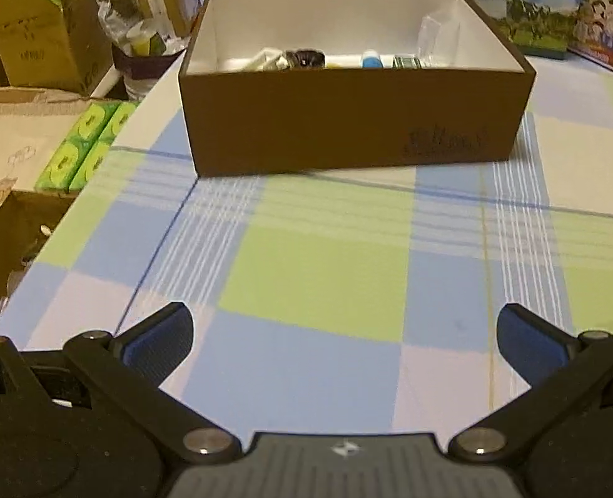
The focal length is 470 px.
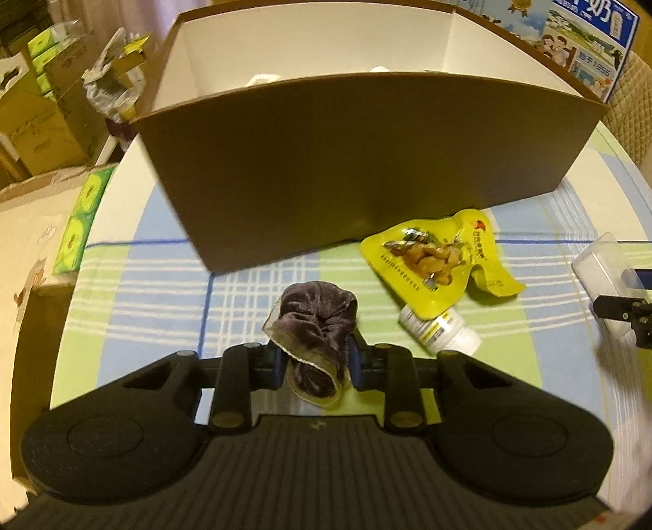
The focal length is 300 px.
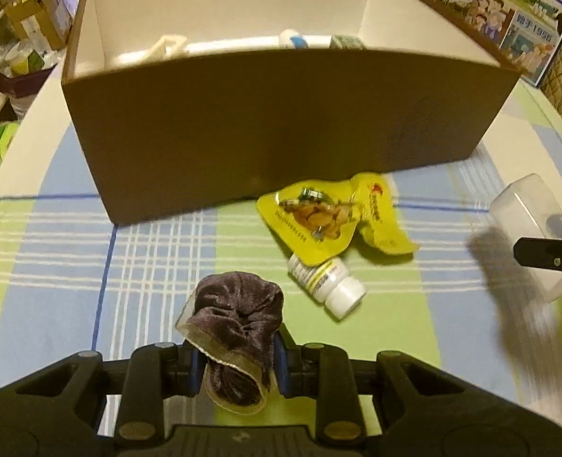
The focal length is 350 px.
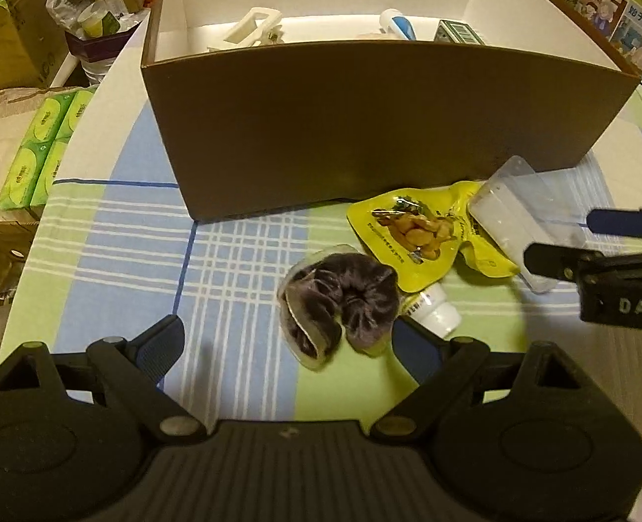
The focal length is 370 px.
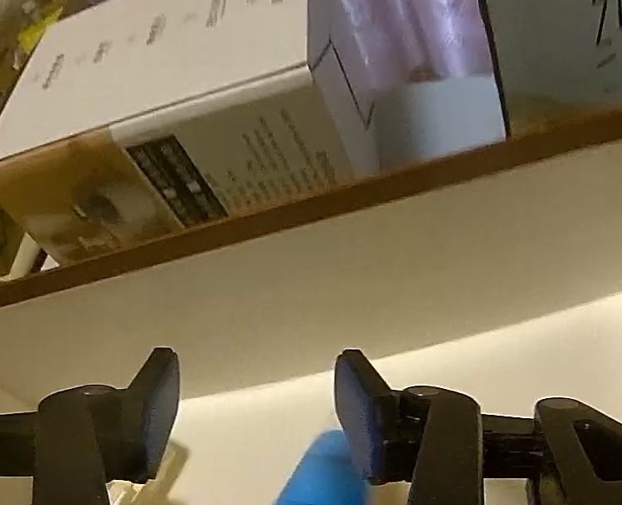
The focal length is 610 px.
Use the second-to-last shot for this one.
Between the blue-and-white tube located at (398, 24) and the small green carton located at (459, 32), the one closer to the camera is the small green carton.
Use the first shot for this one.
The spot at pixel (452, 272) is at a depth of 15 inches.
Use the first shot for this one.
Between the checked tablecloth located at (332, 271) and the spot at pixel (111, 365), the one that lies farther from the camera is the checked tablecloth located at (332, 271).
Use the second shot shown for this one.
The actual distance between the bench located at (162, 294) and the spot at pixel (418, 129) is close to 7 inches.
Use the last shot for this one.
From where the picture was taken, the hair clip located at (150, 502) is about 11 inches away.
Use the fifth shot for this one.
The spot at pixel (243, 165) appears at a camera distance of 11 inches.
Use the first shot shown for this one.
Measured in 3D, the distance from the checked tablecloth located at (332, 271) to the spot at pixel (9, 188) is 32 inches.
